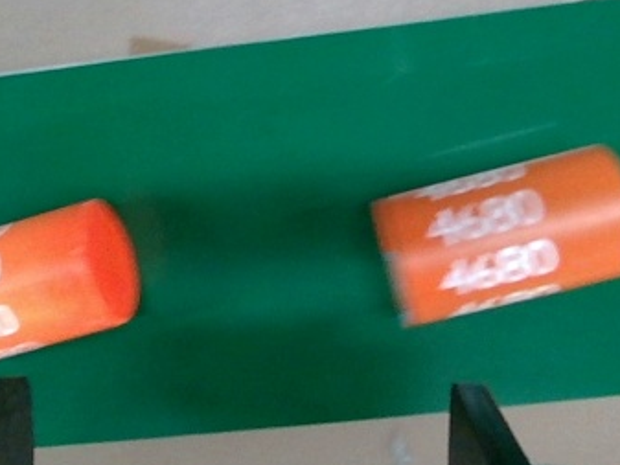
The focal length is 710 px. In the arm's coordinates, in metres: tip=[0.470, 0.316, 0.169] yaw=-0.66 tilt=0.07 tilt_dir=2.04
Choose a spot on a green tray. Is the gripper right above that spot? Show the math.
Green tray: at (241, 158)
Going straight down, the gripper lands at: (280, 277)
Offset right in the image ~ -0.014 m
Offset up in the image ~ 0.045 m
Image right, in the arm's axes = (cos(yaw), sin(yaw)) = (cos(-0.66), sin(-0.66)) = (0.790, -0.613)
Image up, in the arm's axes = (-sin(yaw), cos(yaw)) = (0.613, 0.790)
Move = offset right * image right + offset up * image up = -0.014 * (0.790, -0.613) + 0.045 * (0.613, 0.790) = (0.017, 0.044) m
New position = tip + move = (0.470, 0.316) + (0.017, 0.044) = (0.487, 0.360) m
Distance to move = sqrt(0.017**2 + 0.044**2) = 0.047 m
Lined up (within 0.02 m)? 0.047 >= 0.02, so no
